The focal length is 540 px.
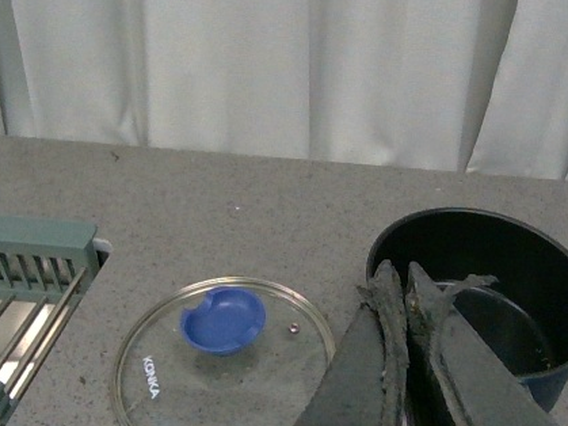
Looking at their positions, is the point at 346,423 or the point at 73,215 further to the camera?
the point at 73,215

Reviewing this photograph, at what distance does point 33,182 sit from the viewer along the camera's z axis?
646 mm

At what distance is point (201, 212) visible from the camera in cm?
59.6

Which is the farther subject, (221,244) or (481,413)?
(221,244)

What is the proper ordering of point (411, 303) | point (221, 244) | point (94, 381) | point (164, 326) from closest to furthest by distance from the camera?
1. point (411, 303)
2. point (94, 381)
3. point (164, 326)
4. point (221, 244)

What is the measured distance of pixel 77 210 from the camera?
0.604 m

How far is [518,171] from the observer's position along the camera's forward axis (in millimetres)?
651

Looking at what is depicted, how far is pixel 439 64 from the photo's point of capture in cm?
56.9

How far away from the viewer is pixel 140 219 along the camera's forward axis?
1.937 ft

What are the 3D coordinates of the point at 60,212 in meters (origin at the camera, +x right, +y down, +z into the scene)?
(-0.236, -0.002, 0.603)

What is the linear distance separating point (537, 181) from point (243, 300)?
1.396 feet

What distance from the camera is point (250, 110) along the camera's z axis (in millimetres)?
648

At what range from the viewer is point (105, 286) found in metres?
0.513

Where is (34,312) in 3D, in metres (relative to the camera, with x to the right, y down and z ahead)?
(-0.241, 0.096, 0.560)

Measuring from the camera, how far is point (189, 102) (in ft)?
2.162

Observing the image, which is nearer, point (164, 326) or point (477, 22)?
point (164, 326)

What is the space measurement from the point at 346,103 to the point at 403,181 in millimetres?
115

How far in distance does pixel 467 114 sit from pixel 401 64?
10.2 cm

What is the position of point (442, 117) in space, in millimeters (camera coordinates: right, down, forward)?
(185, -111, 611)

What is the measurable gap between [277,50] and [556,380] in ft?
1.405

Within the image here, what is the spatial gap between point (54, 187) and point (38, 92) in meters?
0.128

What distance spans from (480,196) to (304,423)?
60.3cm

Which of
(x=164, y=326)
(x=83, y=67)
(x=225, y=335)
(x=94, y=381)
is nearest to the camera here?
(x=225, y=335)
